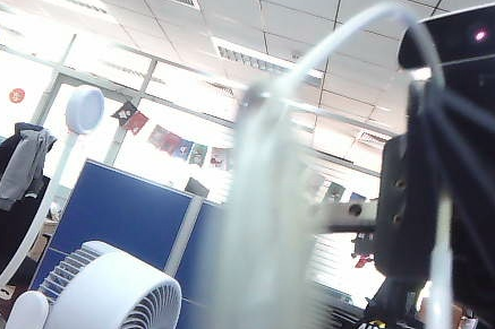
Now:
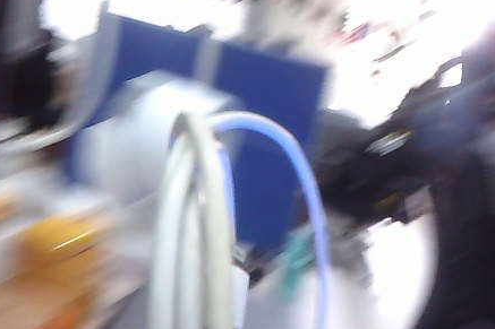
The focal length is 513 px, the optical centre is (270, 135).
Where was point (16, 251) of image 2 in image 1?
out of view
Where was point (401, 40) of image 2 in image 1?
hidden
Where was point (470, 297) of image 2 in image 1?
out of view
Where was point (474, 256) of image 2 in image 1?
out of view
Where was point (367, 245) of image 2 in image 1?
out of view
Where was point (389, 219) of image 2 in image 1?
out of view
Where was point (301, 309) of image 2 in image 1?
out of view
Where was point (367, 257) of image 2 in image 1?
out of view
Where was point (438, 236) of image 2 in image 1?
out of view
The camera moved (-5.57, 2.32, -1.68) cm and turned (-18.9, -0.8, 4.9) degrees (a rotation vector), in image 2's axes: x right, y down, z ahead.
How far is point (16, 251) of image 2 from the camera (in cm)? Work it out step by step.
In image 1: out of view, so can't triangulate
Depth by eye ~ 54.3 cm
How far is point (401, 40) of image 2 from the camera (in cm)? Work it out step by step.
In image 1: hidden, so can't triangulate
Depth by eye ~ 407.4 cm
